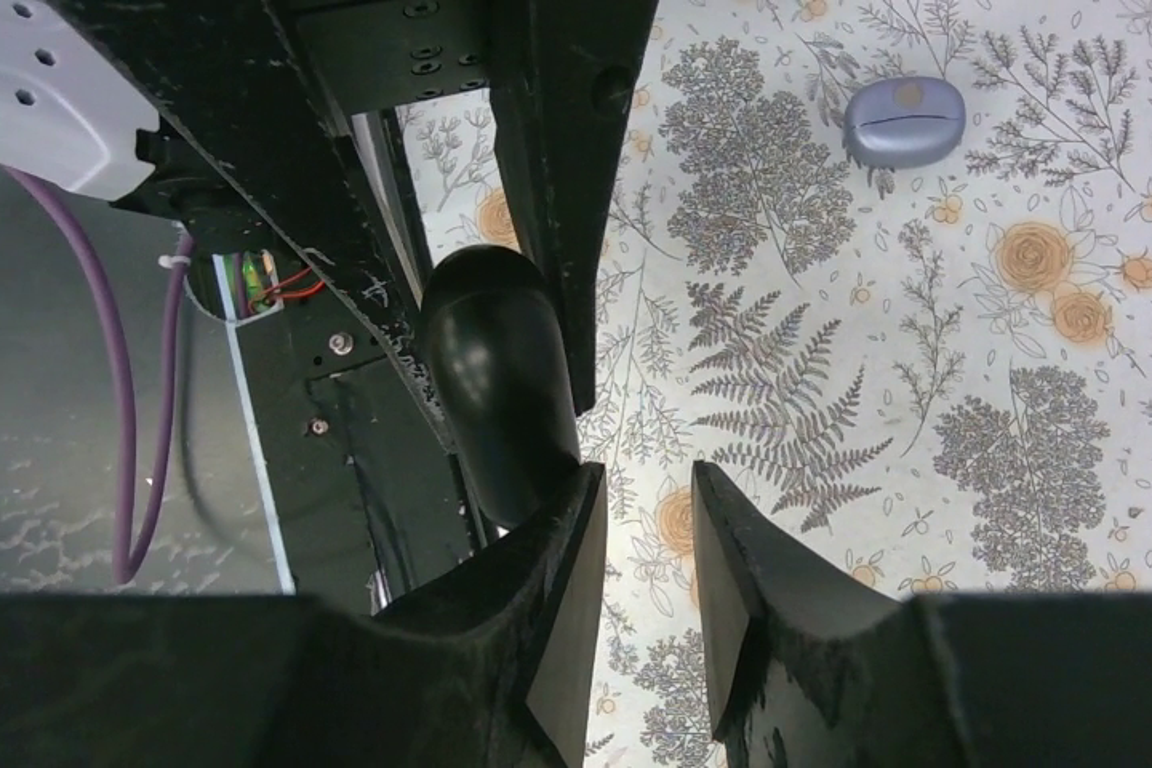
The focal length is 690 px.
A grasp on the closed lavender-grey oval case requires a jaw opening of about 63 mm.
